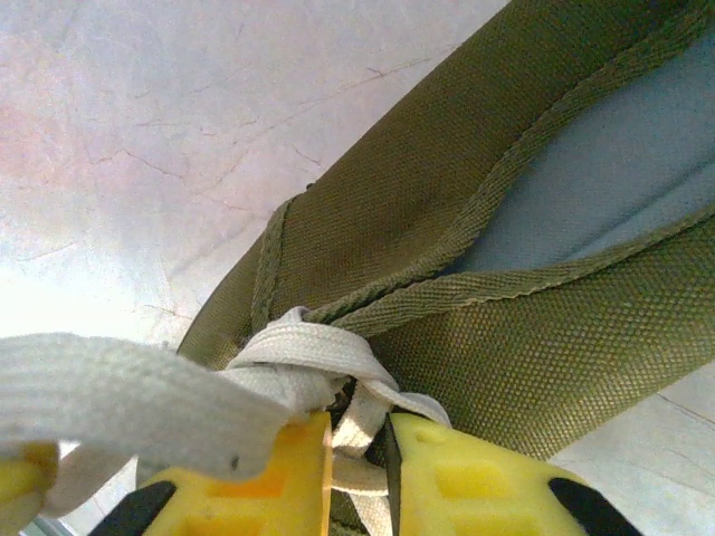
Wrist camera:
<question>The point at x=493, y=281 — depth, in m? Tell me briefly.</question>
<answer>0.090 m, roughly.</answer>
<question>Let me know whether the point at x=132, y=486 is farther from the camera than 0.51 m.</question>
<answer>no</answer>
<question>How far into the scene is the point at x=641, y=371, counting from the camera, in m? Tell me briefly.</question>
<answer>0.080 m from the camera.</answer>
<question>Estimate how far from the lens the point at x=663, y=54 is. Use m. Tell me briefly.</question>
<answer>It's about 0.091 m away.</answer>
<question>Distance of the point at x=639, y=364 from the lens, in m? Tell me briefly.</question>
<answer>Approximately 0.080 m.</answer>
<question>Estimate the real-world distance between the point at x=663, y=54 and the point at x=105, y=370. Use m. Tell me briefly.</question>
<answer>Roughly 0.116 m in a straight line.</answer>
